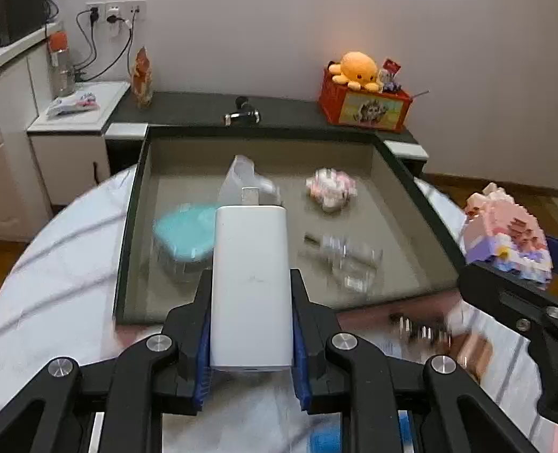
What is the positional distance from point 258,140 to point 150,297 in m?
0.214

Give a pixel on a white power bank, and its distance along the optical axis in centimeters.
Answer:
(250,287), 9.3 centimeters

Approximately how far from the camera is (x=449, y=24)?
1132 mm

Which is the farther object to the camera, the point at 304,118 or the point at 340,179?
the point at 304,118

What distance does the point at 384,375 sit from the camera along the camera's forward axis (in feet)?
0.232

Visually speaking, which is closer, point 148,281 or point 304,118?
point 148,281

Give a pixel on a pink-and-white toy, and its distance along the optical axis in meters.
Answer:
[331,186], 0.345 meters

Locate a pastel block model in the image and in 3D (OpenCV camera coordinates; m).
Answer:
(505, 235), at (0.098, 0.007, 0.118)

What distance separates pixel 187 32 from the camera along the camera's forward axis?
106.0 centimetres

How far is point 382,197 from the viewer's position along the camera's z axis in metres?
0.386

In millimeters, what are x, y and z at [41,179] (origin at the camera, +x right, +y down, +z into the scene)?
(-889, -158, 995)

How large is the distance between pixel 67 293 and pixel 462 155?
1.953 metres

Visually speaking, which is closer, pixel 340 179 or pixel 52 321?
pixel 52 321

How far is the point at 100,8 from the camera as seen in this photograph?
35.72 inches

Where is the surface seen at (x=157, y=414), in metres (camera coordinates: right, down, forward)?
(-0.026, 0.044, 0.062)

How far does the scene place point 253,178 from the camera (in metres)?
0.306

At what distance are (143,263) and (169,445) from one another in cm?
15.0

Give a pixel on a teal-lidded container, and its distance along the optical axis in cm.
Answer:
[183, 235], 25.6 cm

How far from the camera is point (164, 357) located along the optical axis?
0.073 meters

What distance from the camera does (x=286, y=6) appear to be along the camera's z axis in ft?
3.414

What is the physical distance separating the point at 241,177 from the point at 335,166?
6.11 inches

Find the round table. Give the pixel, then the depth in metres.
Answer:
(52, 287), 0.229 metres
